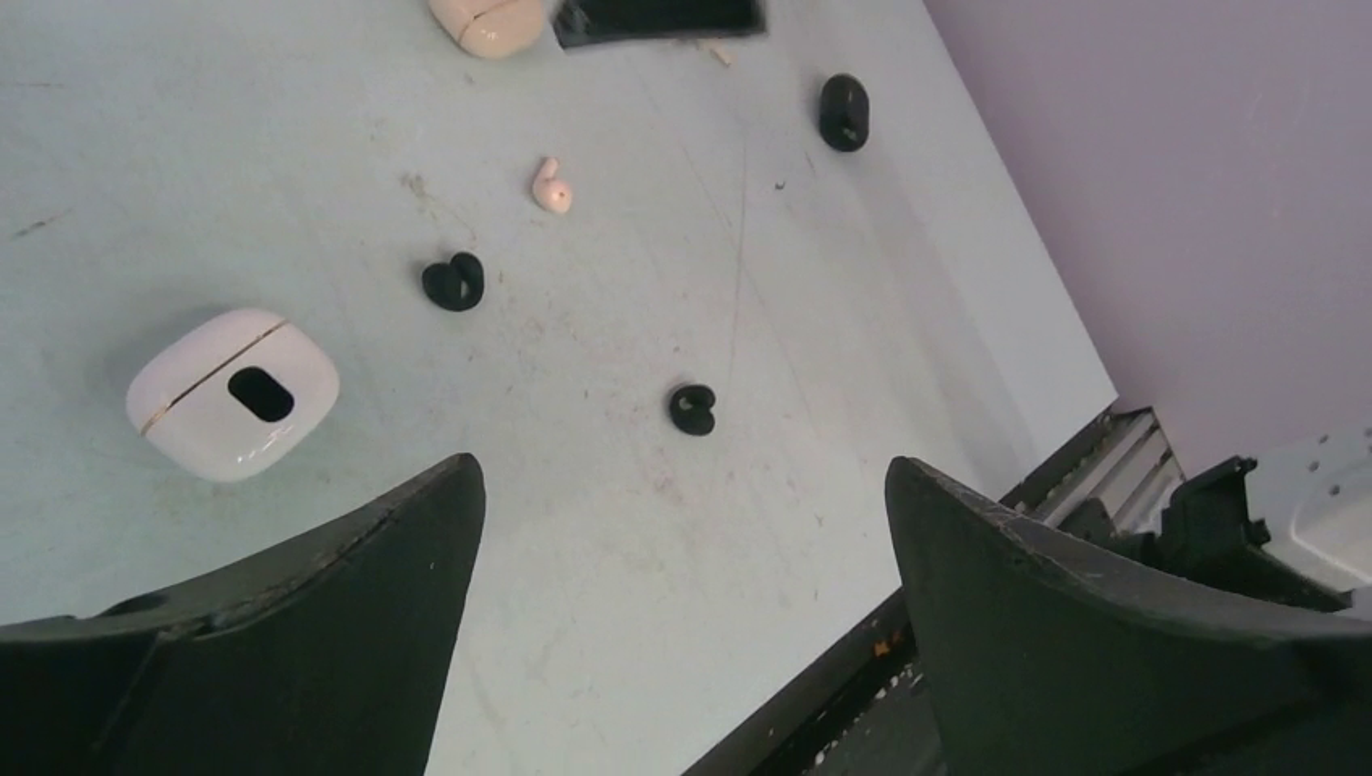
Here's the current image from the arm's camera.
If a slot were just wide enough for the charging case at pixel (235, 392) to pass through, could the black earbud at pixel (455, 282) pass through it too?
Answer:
yes
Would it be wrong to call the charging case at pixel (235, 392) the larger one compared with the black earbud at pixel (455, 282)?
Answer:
no
